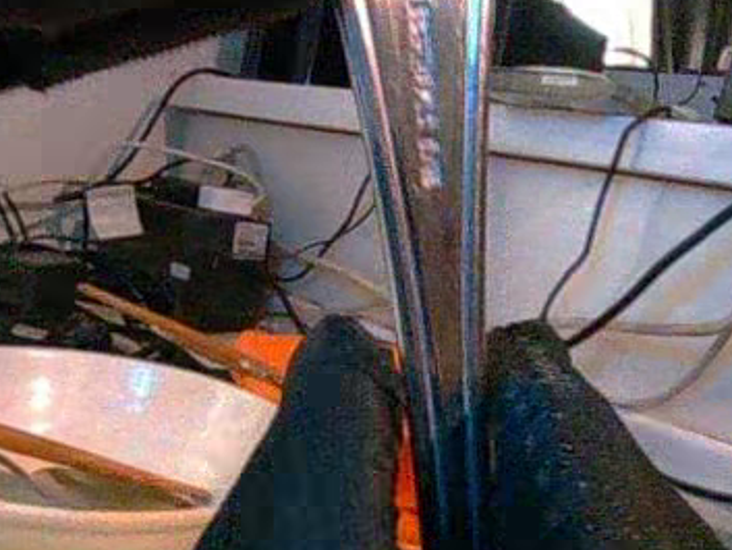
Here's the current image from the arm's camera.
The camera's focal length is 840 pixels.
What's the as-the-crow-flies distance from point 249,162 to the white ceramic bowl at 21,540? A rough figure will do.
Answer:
It's about 647 mm.
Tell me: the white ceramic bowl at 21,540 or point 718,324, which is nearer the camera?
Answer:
The white ceramic bowl at 21,540 is nearer.
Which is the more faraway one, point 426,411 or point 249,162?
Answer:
It would be point 249,162.
